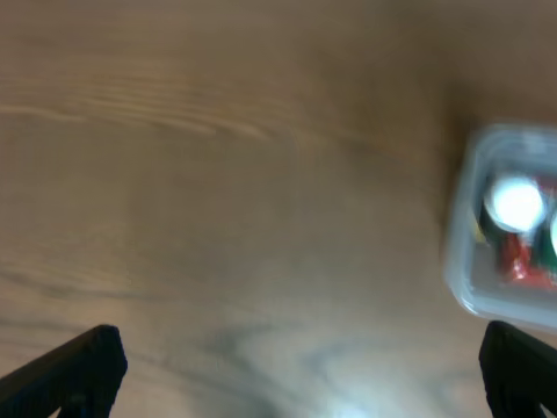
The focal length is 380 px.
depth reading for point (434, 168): 36.3 centimeters.
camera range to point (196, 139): 41.9 centimeters.
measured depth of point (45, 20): 48.2 centimeters.
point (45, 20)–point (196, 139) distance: 26.7 centimeters.
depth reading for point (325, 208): 38.1 centimeters.
